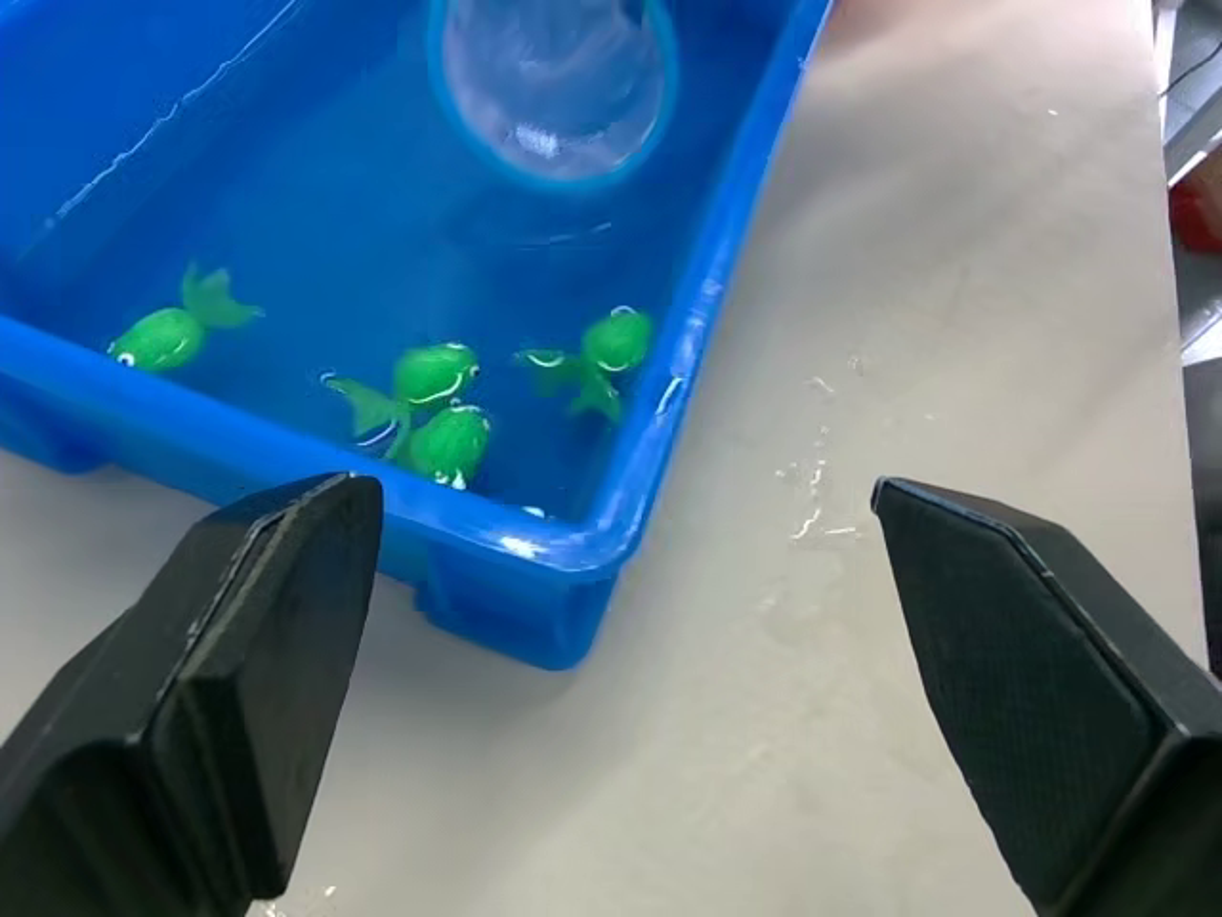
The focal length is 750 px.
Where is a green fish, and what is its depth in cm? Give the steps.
Pixel: (447, 447)
Endpoints: (419, 428), (482, 455)
Apparent span = sqrt((482 - 419)^2 + (455 - 428)^2) = 69 px
Actual span ≈ 1.7 cm
Depth = focal length * actual span / apparent span = 750 * 1.7 / 69 = 18.5 cm
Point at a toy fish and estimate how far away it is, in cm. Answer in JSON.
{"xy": [163, 342], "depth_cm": 18.7}
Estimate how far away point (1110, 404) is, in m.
0.263
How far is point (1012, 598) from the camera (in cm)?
7.0
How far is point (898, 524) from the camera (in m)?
0.093
